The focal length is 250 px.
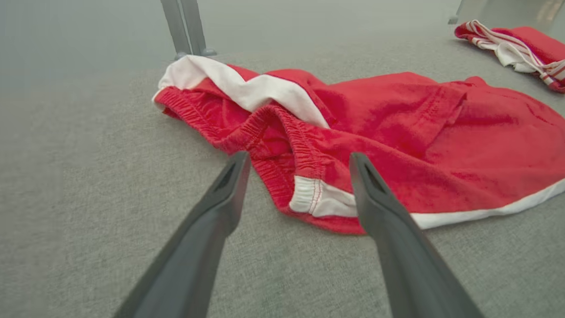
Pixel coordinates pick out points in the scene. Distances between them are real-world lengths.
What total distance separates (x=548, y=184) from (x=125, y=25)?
2.403 feet

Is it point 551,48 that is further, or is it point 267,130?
point 551,48

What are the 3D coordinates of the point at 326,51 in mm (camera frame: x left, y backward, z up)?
(-63, -345, 153)

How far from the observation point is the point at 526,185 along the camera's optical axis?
169 millimetres

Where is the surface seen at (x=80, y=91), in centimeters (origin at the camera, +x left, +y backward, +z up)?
(22.7, -27.7, 7.6)

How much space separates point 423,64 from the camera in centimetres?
31.9

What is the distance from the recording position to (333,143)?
172mm

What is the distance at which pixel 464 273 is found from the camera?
152 millimetres

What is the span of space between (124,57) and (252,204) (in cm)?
60.3

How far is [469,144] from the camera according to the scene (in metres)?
0.206

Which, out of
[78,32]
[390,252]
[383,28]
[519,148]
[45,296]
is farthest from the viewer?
[383,28]

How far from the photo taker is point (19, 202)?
0.178 m

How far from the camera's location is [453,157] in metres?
0.198

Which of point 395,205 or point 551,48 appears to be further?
point 551,48

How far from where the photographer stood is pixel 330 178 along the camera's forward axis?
6.10 inches

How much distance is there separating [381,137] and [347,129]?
0.027 m

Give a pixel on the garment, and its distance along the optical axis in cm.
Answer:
[425,134], 18.1 cm

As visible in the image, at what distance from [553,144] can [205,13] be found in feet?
2.178
